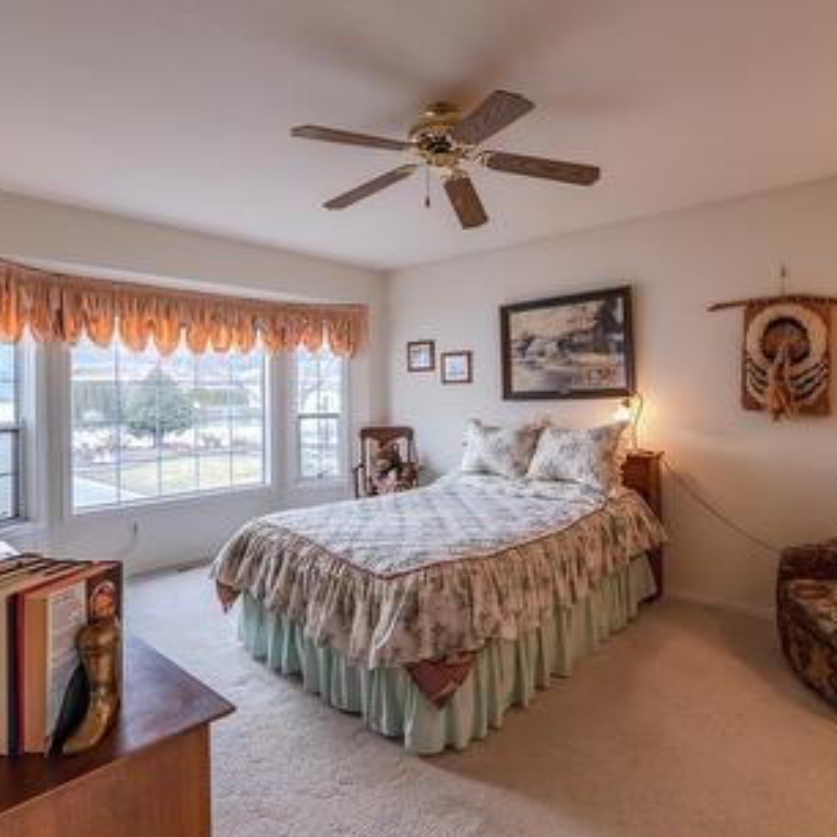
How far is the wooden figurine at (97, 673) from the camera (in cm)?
94.2
